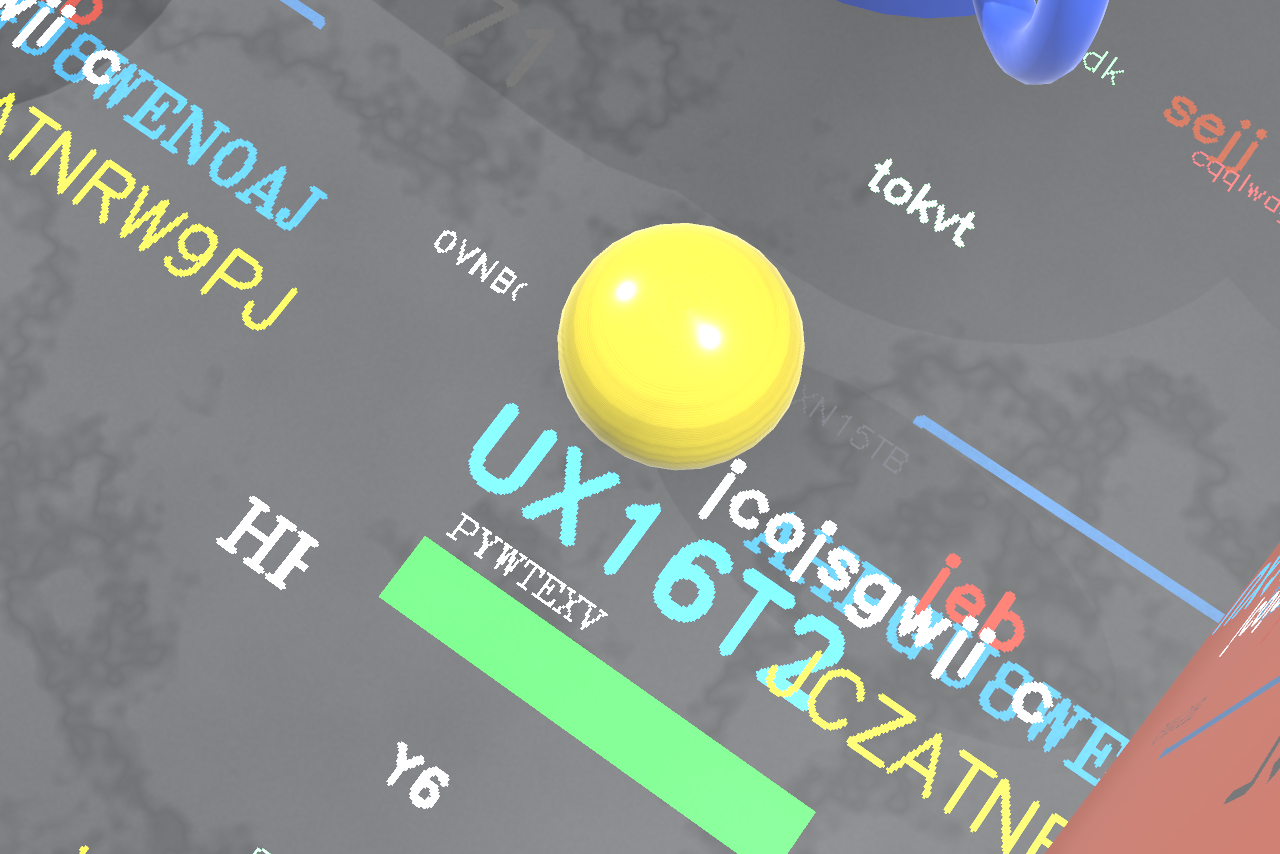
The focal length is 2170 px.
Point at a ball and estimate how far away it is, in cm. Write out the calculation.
Position in the image: (680, 346)
Endpoints: (580, 276), (782, 416)
Size in the image = √((782 − 580)² + (416 − 276)²) = 246 px
Physical size ≈ 3.9 cm
Depth = focal length × physical size / size in the image = 2170 × 3.9 / 246 = 34.4 cm
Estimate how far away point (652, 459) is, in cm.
34.4
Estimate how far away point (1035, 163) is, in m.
0.382
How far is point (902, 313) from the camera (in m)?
0.374
